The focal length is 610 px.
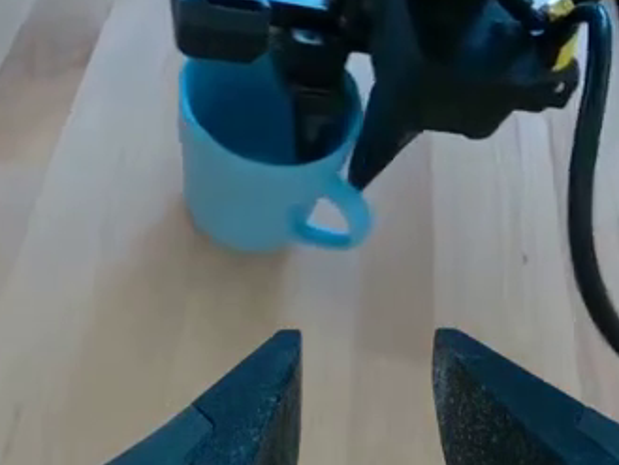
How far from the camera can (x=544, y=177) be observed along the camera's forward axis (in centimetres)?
44.2

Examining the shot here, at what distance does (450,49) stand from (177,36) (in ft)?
0.330

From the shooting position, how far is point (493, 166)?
43.5cm

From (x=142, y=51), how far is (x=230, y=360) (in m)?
0.220

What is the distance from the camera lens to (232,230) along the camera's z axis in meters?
0.331

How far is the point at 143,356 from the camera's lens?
31.1 centimetres

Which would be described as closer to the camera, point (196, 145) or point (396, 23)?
point (396, 23)

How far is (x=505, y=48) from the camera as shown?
0.212 meters

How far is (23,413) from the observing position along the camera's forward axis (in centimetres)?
28.5

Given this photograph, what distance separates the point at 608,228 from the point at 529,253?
0.074m

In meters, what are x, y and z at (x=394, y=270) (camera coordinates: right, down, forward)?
(0.051, 0.023, 0.372)

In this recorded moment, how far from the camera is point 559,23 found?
0.217 metres

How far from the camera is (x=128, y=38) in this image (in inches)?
16.29

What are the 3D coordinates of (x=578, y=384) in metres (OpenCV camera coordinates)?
(0.162, 0.092, 0.363)

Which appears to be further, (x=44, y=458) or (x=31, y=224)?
(x=31, y=224)

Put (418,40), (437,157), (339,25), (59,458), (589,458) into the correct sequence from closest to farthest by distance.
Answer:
(589,458)
(418,40)
(339,25)
(59,458)
(437,157)

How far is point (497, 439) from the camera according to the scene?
0.077m

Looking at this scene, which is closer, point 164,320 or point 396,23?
point 396,23

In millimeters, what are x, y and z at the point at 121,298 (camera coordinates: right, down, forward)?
(-100, 35, 323)

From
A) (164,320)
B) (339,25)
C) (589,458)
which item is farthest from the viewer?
(164,320)

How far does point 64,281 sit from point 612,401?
1.062 ft

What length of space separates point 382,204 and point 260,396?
325 mm

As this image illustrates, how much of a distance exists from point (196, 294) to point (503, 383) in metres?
0.268
